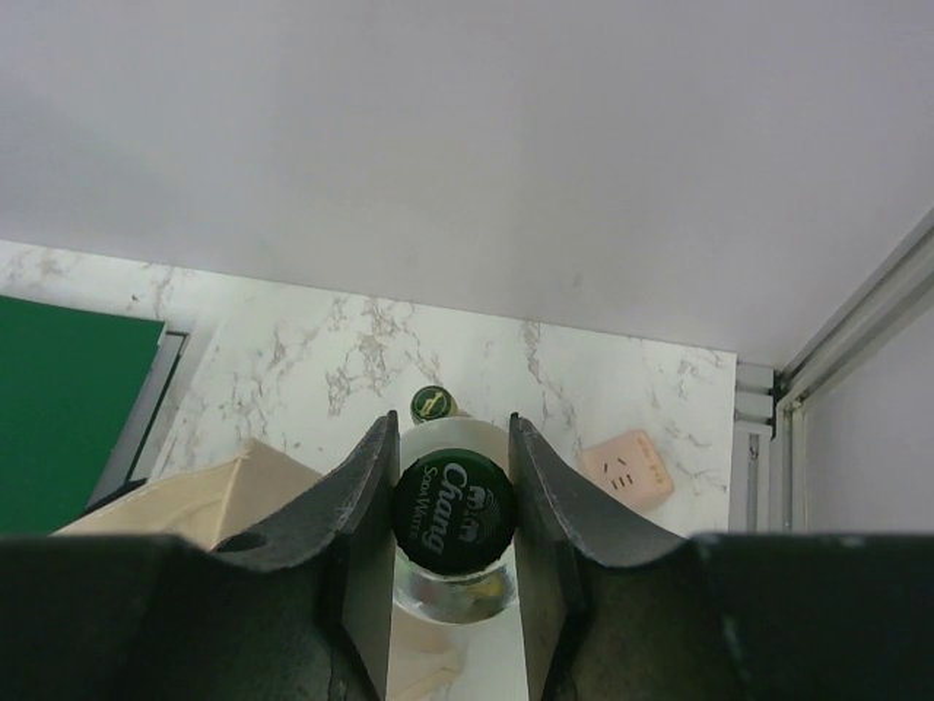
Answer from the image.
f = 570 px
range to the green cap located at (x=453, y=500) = 110mm
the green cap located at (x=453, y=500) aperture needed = 18mm
